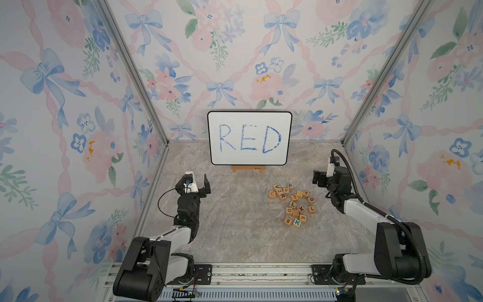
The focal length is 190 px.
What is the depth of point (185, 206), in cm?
65.0
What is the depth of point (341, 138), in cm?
126.4
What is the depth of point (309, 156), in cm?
116.1
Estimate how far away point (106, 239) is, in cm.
73.6
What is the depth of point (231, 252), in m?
0.817
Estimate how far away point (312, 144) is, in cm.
122.6
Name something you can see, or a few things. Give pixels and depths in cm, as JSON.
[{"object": "wooden block letter E", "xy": [288, 221], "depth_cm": 87.5}, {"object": "wooden block letter L", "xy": [312, 209], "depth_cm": 91.2}, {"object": "wooden whiteboard easel stand", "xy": [261, 168], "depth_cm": 104.1}, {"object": "whiteboard with blue RED", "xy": [236, 138], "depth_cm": 98.4}, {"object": "wooden block letter G", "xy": [311, 200], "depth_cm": 94.2}, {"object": "wooden block letter K teal", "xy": [296, 223], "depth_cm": 86.5}]
